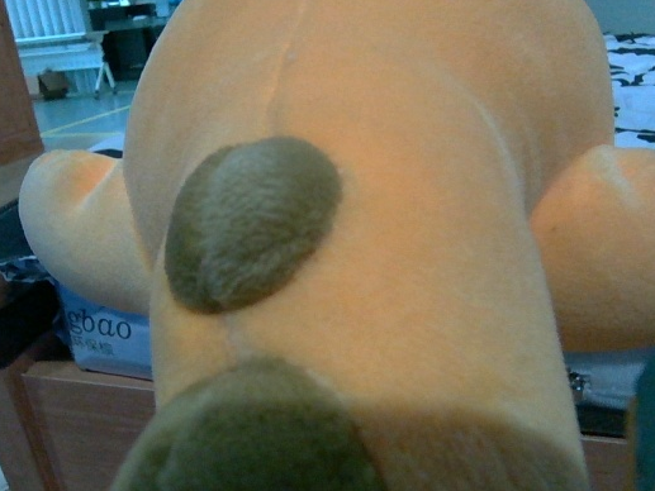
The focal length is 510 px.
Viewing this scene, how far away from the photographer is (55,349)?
0.39 metres

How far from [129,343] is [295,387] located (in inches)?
10.69

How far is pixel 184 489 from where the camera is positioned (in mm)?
98

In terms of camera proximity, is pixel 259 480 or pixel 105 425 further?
pixel 105 425

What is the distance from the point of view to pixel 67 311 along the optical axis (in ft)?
1.13

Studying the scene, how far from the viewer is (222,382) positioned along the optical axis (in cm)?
10.4

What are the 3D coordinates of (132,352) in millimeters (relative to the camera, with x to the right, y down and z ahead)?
(-134, 73, 340)

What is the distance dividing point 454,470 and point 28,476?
449mm

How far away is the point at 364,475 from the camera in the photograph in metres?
0.10

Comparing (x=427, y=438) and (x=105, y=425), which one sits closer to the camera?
(x=427, y=438)

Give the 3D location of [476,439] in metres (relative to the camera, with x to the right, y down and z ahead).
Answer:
(0.030, 0.039, 0.102)

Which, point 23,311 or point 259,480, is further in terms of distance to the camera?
point 23,311

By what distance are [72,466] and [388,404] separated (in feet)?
1.36

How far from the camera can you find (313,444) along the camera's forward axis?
96mm

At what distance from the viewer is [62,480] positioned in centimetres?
42.7

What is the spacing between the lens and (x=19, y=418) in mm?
382

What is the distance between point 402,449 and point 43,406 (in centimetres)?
38.1

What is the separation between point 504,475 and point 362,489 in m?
0.03

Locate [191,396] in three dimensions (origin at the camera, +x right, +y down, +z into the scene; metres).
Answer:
(-0.029, 0.032, 0.107)

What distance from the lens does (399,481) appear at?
9.8cm

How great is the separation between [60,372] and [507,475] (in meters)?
0.36
